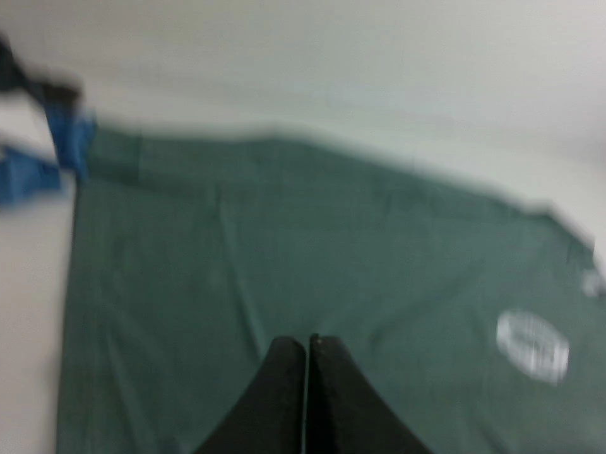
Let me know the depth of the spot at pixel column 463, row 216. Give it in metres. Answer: 0.695
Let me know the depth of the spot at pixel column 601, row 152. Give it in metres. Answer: 1.008
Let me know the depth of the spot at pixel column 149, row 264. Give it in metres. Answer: 0.479
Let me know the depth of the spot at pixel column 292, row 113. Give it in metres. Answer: 0.748
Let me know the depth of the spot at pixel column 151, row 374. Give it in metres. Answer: 0.405
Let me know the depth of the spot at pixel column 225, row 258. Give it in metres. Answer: 0.512
